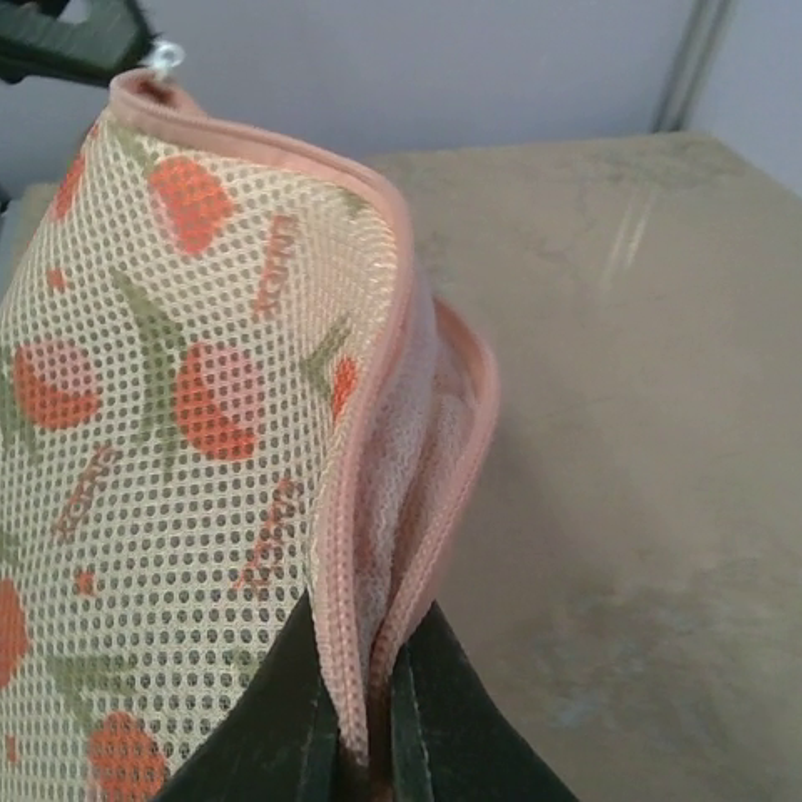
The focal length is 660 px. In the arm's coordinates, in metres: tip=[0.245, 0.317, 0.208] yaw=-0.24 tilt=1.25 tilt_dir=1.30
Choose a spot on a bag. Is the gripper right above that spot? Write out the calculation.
Bag: pixel (224, 416)
Going straight down, the gripper lands at: (365, 625)
Gap right in the picture ≈ -0.027 m
Gap up in the picture ≈ 0.045 m
Picture right, in the arm's axes = (cos(yaw), sin(yaw)) = (cos(-0.24), sin(-0.24)) = (0.971, -0.238)
Picture up, in the arm's axes = (-sin(yaw), cos(yaw)) = (0.238, 0.971)
Move = gap right · picture right + gap up · picture up = -0.027 · (0.971, -0.238) + 0.045 · (0.238, 0.971) = (-0.016, 0.050) m
Target = tip + move = (0.245, 0.317) + (-0.016, 0.050) = (0.229, 0.367) m
Distance to move = √((-0.016)² + 0.050²) = 0.052 m
Lined up (within 0.02 m)? 0.052 ≥ 0.02, so no
